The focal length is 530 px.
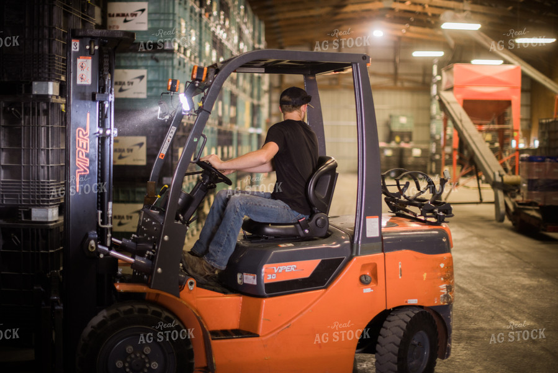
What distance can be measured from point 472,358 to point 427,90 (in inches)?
1104

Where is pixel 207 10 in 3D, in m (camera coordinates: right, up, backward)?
(-1.14, 2.78, -8.32)

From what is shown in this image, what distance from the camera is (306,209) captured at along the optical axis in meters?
3.51

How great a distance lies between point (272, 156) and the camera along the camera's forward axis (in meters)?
3.31

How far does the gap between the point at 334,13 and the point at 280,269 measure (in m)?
21.0

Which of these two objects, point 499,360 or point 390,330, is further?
point 499,360

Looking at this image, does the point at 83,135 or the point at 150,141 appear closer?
the point at 83,135

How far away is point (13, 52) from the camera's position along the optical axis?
14.2ft

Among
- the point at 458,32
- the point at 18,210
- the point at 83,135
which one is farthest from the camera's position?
the point at 458,32

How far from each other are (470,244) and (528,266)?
152cm

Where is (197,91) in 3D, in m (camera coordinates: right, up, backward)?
(-0.52, 0.60, -3.33)

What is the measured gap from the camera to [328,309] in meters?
3.34

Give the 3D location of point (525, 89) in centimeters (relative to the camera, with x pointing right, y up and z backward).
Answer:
(1413, 553, -3019)

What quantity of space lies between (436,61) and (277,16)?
7.32 metres

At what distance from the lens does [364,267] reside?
11.4 ft

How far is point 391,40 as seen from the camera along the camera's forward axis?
29.7 metres

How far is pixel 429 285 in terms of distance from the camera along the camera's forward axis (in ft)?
11.9

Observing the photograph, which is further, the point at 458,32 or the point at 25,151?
the point at 458,32

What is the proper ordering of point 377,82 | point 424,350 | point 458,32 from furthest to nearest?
1. point 377,82
2. point 458,32
3. point 424,350

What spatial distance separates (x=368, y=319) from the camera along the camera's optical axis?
3447 mm

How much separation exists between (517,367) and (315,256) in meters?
1.97

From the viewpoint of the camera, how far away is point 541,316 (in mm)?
5293

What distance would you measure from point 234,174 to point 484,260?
5.55 m
